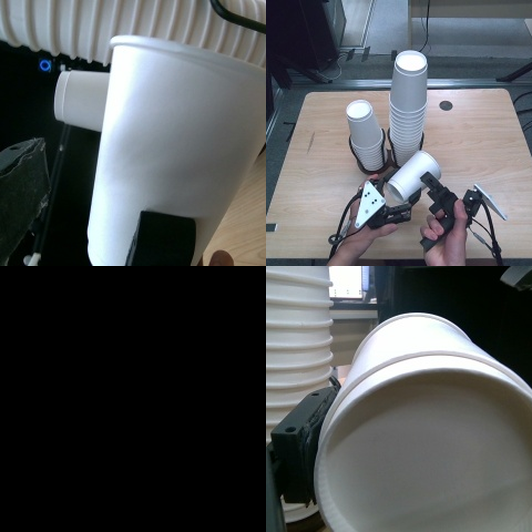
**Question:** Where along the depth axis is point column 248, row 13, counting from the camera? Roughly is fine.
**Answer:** I'd say 187 mm.

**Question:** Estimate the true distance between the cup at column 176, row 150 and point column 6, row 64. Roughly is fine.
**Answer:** Somewhere around 1620 mm.

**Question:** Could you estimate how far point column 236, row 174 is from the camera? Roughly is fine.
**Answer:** 99 mm or so.

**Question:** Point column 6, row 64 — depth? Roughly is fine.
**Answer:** Its depth is about 1458 mm.

